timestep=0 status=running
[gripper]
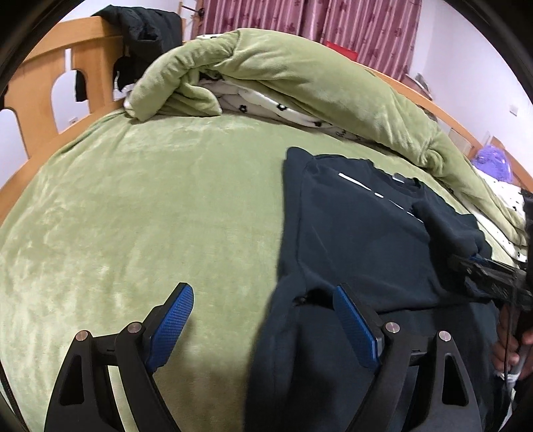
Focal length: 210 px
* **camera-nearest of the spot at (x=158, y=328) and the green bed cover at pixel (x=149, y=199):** The spot at (x=158, y=328)
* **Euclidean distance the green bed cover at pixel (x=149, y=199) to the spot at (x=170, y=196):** 0.029 m
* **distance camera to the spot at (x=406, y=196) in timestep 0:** 0.332 m
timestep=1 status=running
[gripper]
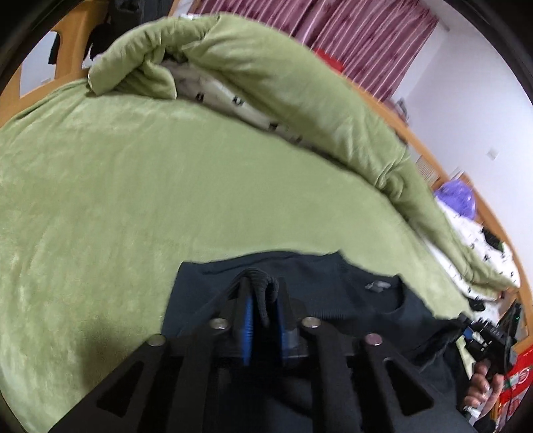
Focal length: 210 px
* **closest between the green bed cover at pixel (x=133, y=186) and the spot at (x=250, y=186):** The green bed cover at pixel (x=133, y=186)
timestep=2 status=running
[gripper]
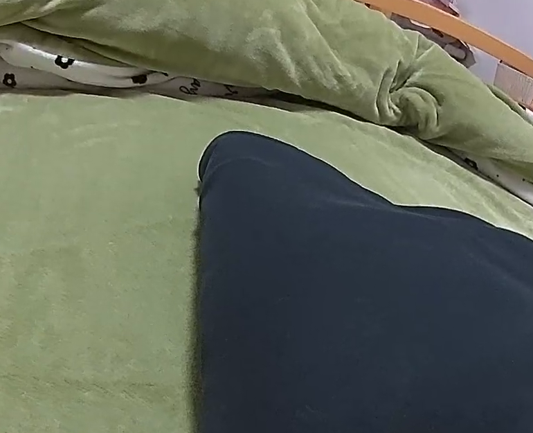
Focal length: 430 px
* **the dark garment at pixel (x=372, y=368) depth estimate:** 0.141 m
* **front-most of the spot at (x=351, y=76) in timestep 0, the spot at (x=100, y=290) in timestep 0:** The spot at (x=100, y=290) in timestep 0
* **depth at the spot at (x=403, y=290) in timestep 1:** 0.286 m
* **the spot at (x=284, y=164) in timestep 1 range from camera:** 0.389 m
